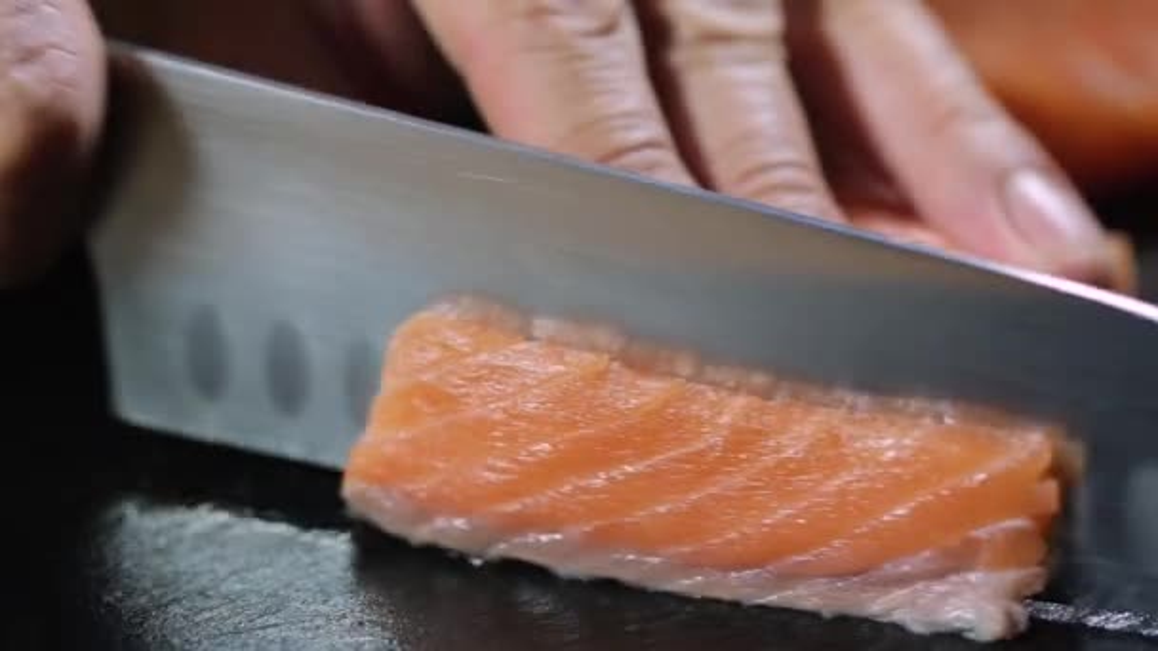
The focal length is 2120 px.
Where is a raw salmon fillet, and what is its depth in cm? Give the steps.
Pixel: (703, 478)
Edge pixels: (372, 415), (1046, 535)
Size in pixels = sqrt((1046 - 372)**2 + (535 - 415)**2) = 685 px
True size ~ 9.2 cm
Depth = focal length * true size / size in pixels = 2120 * 9.2 / 685 = 28.5 cm
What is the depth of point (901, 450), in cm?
27.9
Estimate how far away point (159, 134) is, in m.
0.297
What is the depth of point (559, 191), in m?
0.286
